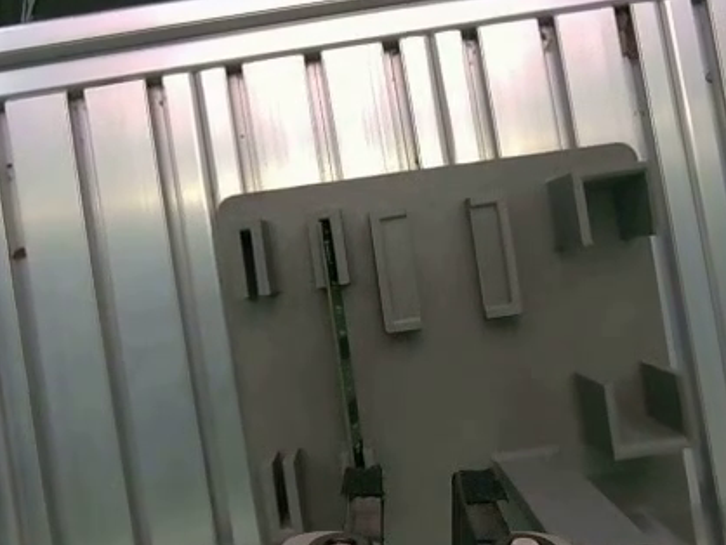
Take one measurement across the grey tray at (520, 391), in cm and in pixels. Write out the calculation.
Actual size ≈ 20.6 cm
Edge pixels: (243, 422), (666, 360)
Apparent size = √((666 − 243)² + (422 − 360)²) = 428 px
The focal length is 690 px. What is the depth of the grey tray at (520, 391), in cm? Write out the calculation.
Distance = focal length × actual size / apparent size = 690 × 20.6 / 428 = 33.2 cm
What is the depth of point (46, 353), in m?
0.336
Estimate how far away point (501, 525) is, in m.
0.124
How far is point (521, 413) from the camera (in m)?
0.330
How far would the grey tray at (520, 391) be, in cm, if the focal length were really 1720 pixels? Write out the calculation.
Distance = focal length × actual size / apparent size = 1720 × 20.6 / 428 = 82.8 cm
